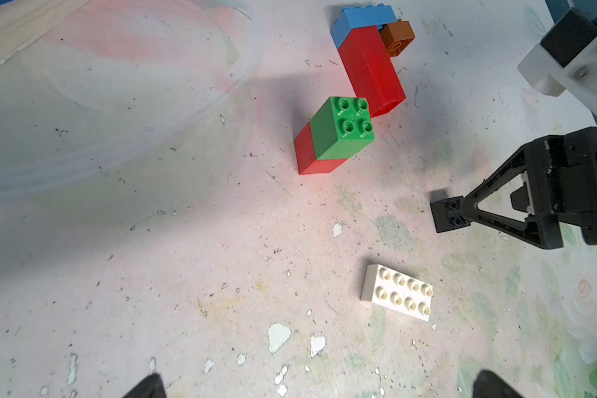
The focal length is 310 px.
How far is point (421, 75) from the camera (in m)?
0.372
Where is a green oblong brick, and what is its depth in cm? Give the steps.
Location: (340, 122)
Edges: (311, 131), (371, 122)
Span in pixels = sqrt((371 - 311)^2 + (131 - 122)^2) = 61 px
Actual span: about 4.7 cm
Depth = focal length * actual span / span in pixels = 310 * 4.7 / 61 = 23.9 cm
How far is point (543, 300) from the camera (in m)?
0.385
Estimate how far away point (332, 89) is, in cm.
31.6
